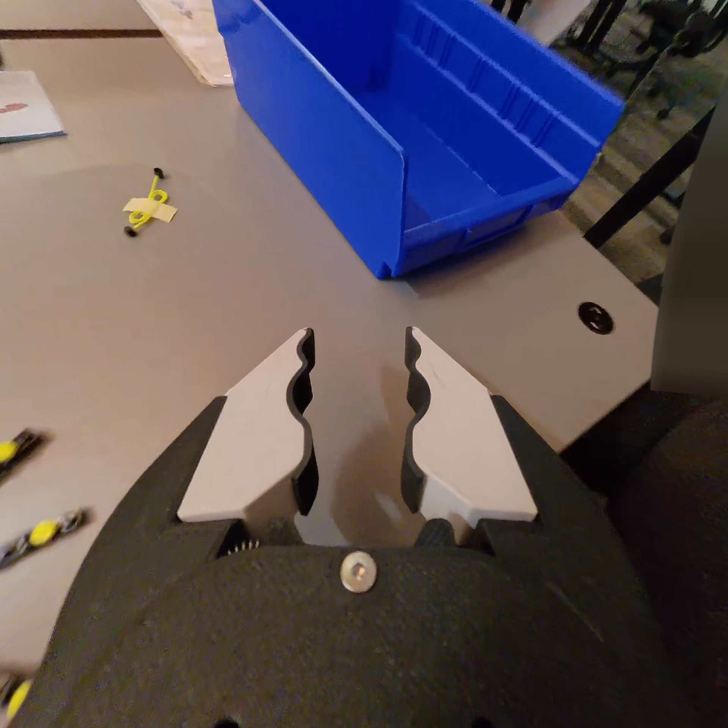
Comparing the surface at (151, 214) and the surface at (31, 0), the smaller distance from the camera belongs to the surface at (151, 214).
The distance between the lens and the surface at (662, 201) is 1.81 m.
The difference in camera distance, the surface at (643, 67) minus the surface at (421, 296), is 2.11 m.
When the surface at (19, 100) and the surface at (94, 692) are compared by camera distance, the farther is the surface at (19, 100).
Measured in 3D, the distance from the surface at (421, 296) to the surface at (31, 0) is 0.55 m.
